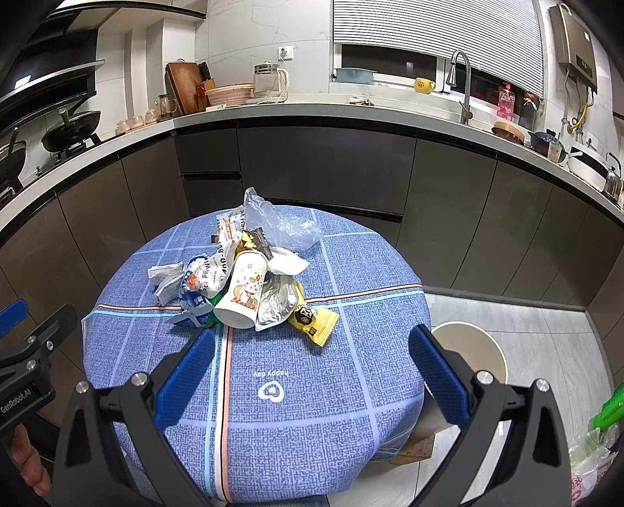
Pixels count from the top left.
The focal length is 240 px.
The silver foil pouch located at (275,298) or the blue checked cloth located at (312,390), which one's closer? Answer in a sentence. When the blue checked cloth located at (312,390) and the silver foil pouch located at (275,298) are compared by distance to the camera, the closer is the blue checked cloth.
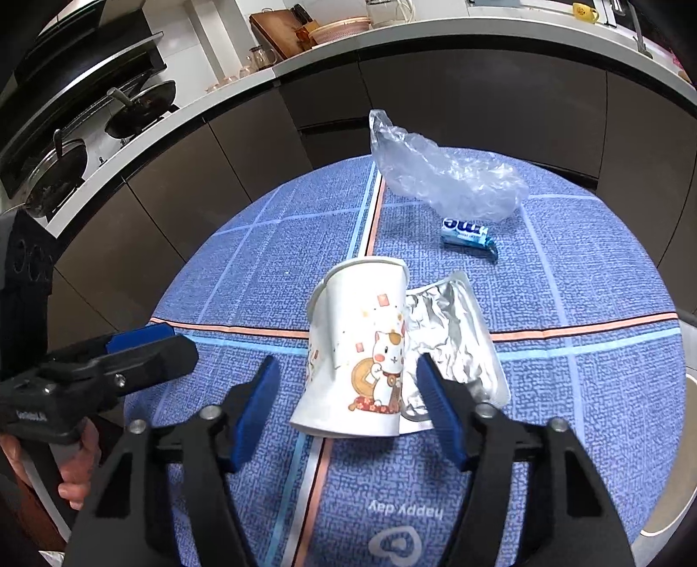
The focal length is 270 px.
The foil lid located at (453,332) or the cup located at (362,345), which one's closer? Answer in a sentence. When the cup located at (362,345) and the foil lid located at (453,332) are compared by distance to the camera, the closer is the cup.
